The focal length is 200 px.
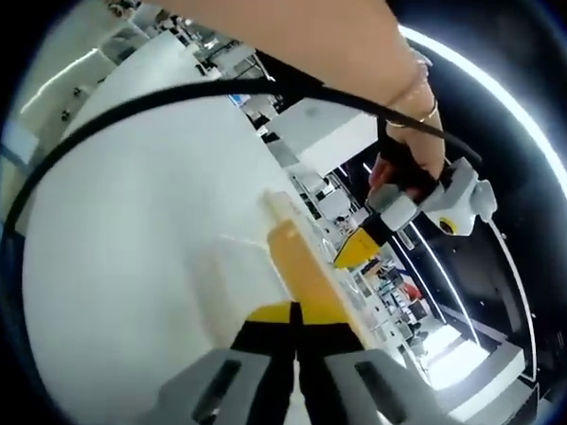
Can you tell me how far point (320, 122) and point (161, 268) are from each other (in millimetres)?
3417

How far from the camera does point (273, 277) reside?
0.237 meters

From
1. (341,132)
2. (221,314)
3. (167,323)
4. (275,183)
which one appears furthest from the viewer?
(341,132)

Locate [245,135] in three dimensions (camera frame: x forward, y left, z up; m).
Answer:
(0.838, 0.173, 0.342)

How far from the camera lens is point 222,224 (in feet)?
0.705

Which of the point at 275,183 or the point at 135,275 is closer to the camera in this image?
the point at 135,275

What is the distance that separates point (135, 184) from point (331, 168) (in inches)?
153.64

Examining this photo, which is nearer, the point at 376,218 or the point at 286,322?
the point at 286,322

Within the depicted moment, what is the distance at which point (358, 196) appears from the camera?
536.5 cm

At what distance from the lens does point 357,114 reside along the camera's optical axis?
9.406 ft

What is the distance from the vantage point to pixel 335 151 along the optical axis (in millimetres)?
3402

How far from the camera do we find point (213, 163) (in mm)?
299

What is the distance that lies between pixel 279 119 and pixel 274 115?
0.310m

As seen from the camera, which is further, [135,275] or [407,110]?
[407,110]

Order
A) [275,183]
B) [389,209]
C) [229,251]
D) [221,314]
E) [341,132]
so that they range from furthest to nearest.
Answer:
[341,132]
[275,183]
[229,251]
[389,209]
[221,314]

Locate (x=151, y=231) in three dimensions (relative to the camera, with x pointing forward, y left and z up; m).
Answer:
(0.115, 0.091, -0.012)

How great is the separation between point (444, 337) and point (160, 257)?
676.8 cm

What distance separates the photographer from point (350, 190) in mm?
5477

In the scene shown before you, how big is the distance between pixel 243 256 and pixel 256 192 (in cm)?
22.8

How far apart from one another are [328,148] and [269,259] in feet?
10.761

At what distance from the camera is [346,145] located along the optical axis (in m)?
3.389

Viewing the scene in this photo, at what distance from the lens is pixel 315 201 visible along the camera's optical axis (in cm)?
278.0

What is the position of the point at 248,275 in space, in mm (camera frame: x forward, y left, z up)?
(192, 36, -64)
